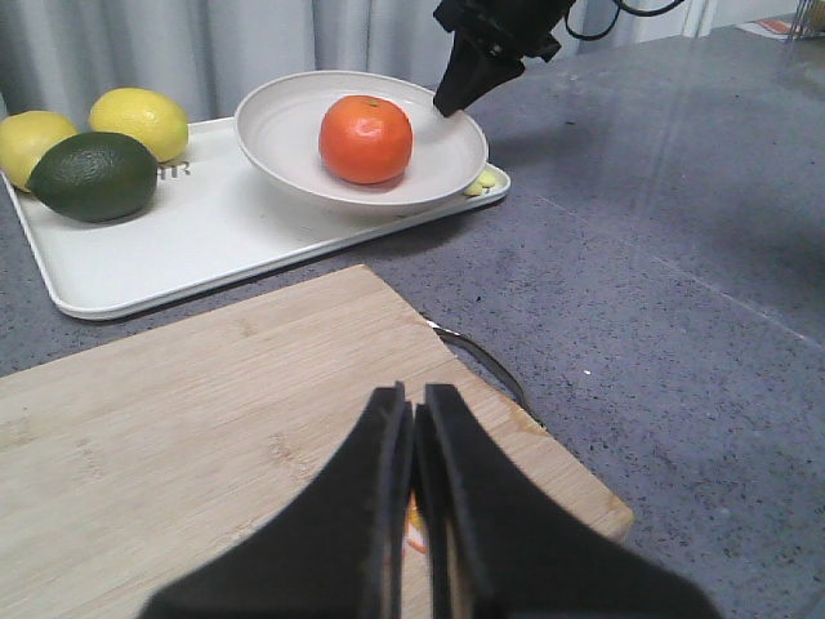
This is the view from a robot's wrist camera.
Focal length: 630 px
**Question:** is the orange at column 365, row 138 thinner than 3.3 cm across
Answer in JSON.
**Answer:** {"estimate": false}

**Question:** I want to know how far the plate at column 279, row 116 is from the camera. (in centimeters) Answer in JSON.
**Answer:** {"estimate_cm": 53.0}

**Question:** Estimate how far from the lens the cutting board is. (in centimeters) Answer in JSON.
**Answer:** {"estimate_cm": 30.6}

